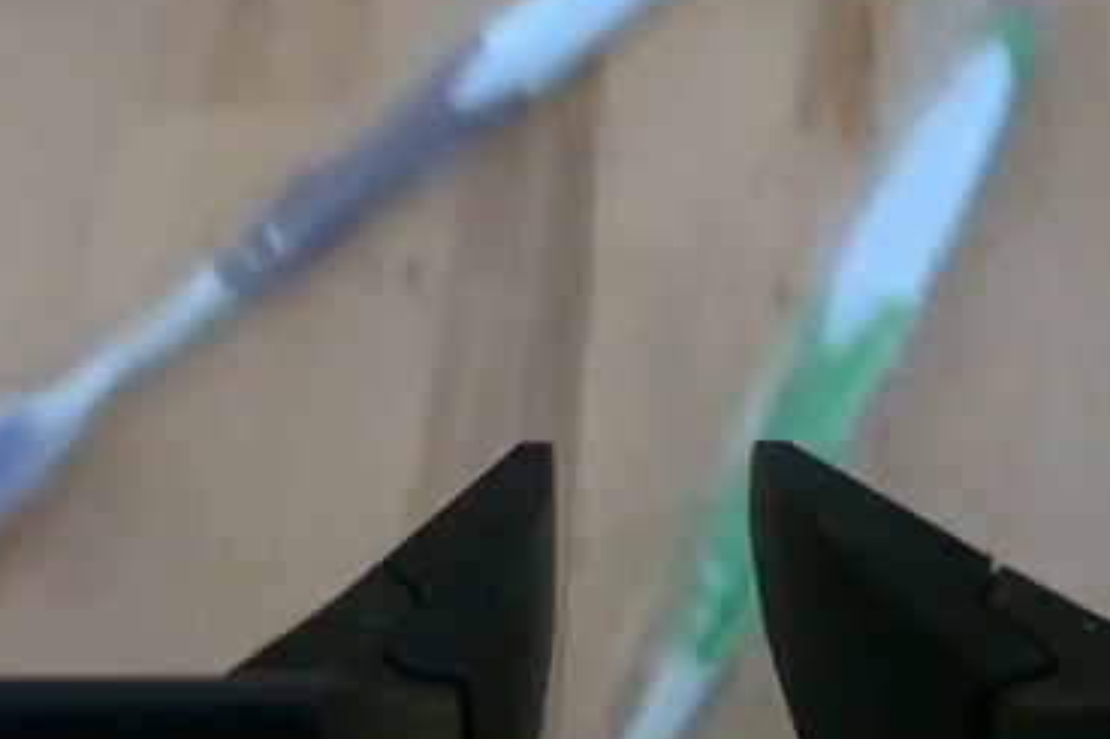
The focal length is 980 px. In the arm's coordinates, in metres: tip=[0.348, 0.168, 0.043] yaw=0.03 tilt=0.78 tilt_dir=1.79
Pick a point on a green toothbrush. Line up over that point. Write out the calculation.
Green toothbrush: at (870, 263)
Where the gripper would land: (675, 546)
Error right in the picture ≈ 0.032 m
Error up in the picture ≈ 0.042 m
Picture right, in the arm's axes = (cos(yaw), sin(yaw)) = (cos(0.03), sin(0.03)) = (1.000, 0.030)
Picture up, in the arm's axes = (-sin(yaw), cos(yaw)) = (-0.030, 1.000)
Move = error right × picture right + error up × picture up = 0.032 × (1.000, 0.030) + 0.042 × (-0.030, 1.000) = (0.031, 0.043) m
New position = tip + move = (0.348, 0.168) + (0.031, 0.043) = (0.379, 0.211) m
Distance to move = √(0.031² + 0.043²) = 0.053 m
Lined up already (within 0.02 m)? 0.053 ≥ 0.02, so no
